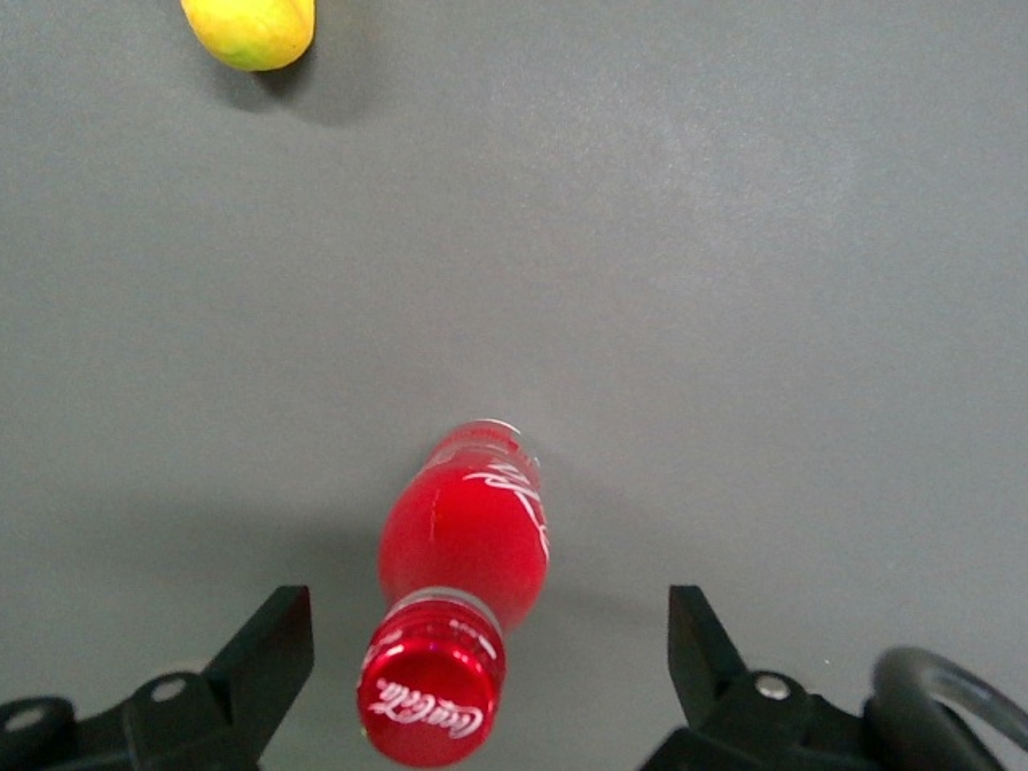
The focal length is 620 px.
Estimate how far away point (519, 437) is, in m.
0.294
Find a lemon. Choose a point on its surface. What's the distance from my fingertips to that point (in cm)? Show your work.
Where the fingertips would meet: pixel (482, 599), depth ≈ 15.5 cm
Lemon: pixel (251, 36), depth ≈ 23.8 cm
Forward = object depth − fingertip depth = 23.8 − 15.5 = 8.3 cm
Right of the fingertips ≈ -9.5 cm
Down from the fingertips ≈ -19.0 cm
Distance = √(forward² + right² + down²) = √(8.3² + (-9.5)² + (-19.0)²) = 22.8 cm
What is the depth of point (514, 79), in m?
0.278
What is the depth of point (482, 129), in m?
0.280
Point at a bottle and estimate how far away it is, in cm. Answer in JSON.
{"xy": [466, 546], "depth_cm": 14.4}
